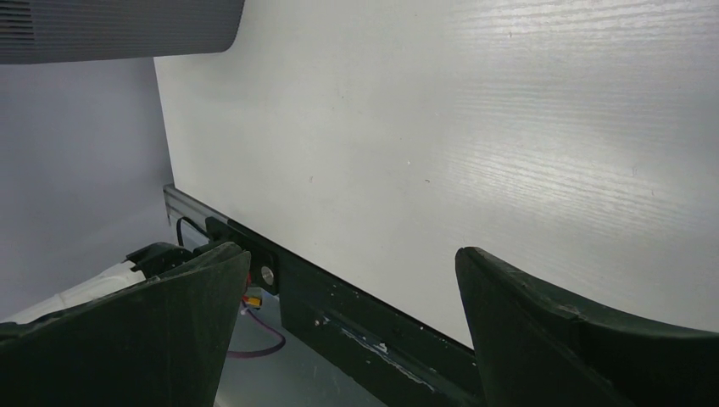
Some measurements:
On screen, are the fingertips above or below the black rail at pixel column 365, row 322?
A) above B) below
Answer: A
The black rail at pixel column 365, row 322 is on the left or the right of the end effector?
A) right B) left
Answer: A
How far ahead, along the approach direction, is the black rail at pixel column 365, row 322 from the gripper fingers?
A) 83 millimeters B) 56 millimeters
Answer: A
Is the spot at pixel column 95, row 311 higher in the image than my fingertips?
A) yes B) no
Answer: B
